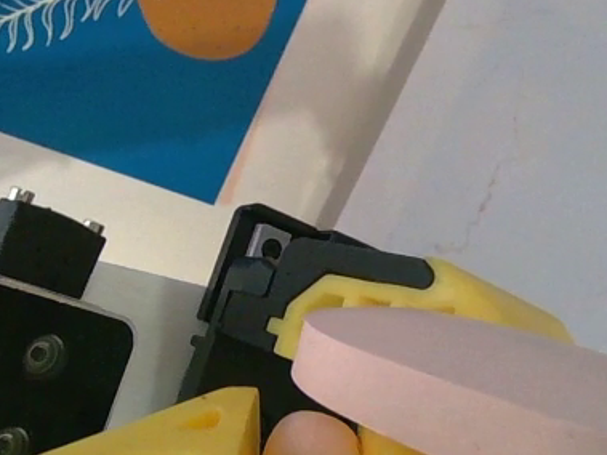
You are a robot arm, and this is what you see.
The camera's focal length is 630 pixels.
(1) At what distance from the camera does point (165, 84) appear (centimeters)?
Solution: 66.3 cm
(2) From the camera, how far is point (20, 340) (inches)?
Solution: 4.6 in
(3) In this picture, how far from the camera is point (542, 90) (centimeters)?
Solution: 53.6 cm
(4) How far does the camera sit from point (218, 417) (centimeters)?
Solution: 8.1 cm
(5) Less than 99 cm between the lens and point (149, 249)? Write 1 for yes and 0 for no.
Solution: 1
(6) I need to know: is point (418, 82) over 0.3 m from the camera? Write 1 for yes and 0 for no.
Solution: 1
